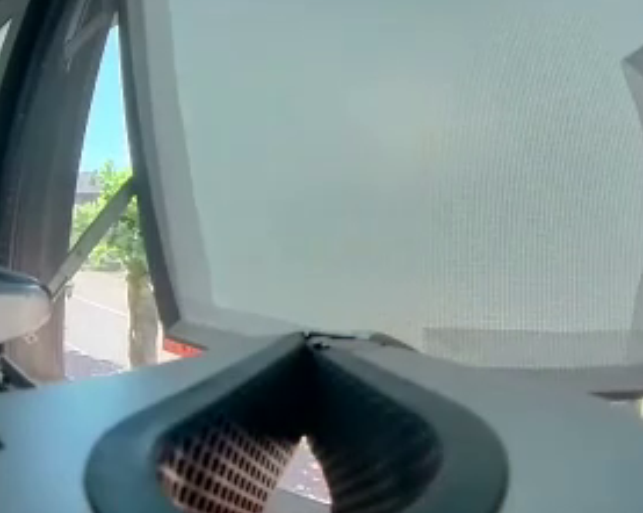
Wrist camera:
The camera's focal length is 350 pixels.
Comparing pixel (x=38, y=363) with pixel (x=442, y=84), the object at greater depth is pixel (x=38, y=363).
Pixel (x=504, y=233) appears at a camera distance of 39 cm.
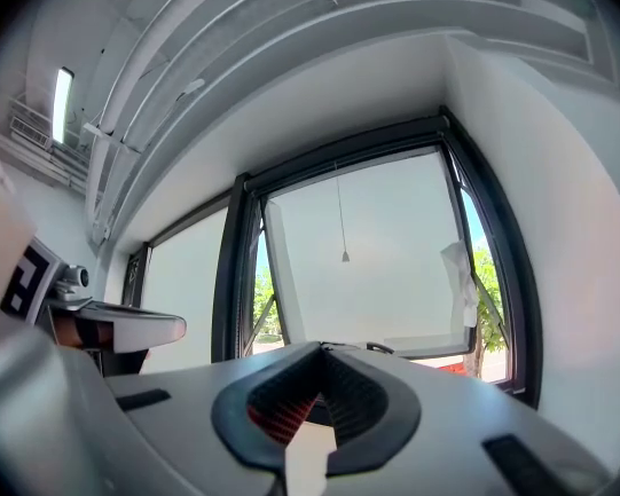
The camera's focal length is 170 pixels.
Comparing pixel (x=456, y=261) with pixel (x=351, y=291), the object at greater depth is pixel (x=351, y=291).
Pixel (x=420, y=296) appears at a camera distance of 55 cm.
